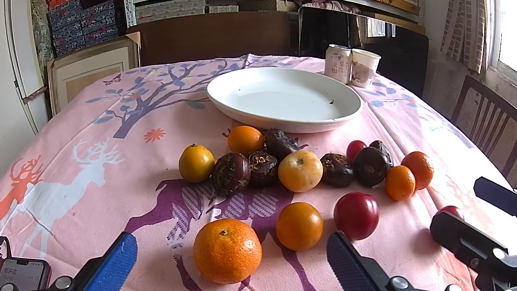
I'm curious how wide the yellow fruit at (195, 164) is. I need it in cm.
Around 3.4 centimeters, I'd say.
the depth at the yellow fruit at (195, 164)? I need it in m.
Close to 0.221 meters.
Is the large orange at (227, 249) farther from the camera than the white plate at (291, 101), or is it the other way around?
The white plate is the farther one.
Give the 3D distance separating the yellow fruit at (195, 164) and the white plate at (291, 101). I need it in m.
It's about 0.240 meters.
